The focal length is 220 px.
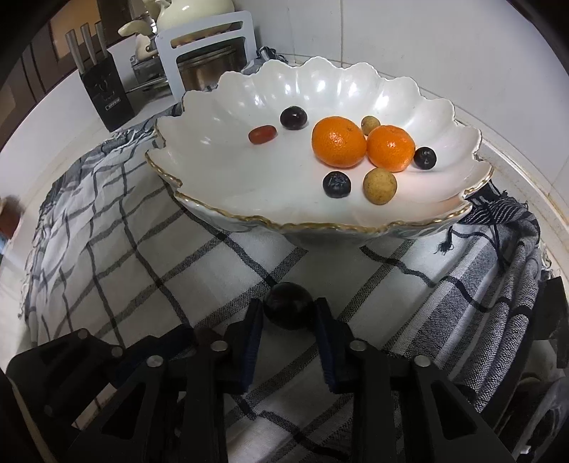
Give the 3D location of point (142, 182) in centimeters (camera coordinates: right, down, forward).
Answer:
(-17.4, -7.4, 21.2)

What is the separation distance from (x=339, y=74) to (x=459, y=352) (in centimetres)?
31.5

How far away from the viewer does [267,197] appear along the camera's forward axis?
168 millimetres

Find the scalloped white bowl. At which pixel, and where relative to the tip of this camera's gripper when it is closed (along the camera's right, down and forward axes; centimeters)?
[228, 199], offset (-4.6, -7.0, 2.8)

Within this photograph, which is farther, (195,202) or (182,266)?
(182,266)

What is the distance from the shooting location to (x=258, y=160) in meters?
0.195

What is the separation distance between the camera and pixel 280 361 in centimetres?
11.2

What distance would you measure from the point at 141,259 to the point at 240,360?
0.141 meters

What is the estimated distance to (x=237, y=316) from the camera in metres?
0.130

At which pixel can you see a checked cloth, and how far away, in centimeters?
(149, 270), 15.1 centimeters

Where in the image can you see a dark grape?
[289, 306]

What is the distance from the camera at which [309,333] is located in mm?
119

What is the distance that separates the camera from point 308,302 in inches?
4.41

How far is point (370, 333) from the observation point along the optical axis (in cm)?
11.6

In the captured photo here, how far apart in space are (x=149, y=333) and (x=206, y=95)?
0.790ft

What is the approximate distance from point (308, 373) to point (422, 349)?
0.219ft

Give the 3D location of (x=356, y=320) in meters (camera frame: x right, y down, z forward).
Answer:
(0.041, 0.044, 0.119)

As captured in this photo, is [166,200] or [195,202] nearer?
[195,202]

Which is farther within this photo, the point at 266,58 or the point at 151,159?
the point at 266,58

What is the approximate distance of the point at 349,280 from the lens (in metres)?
0.135
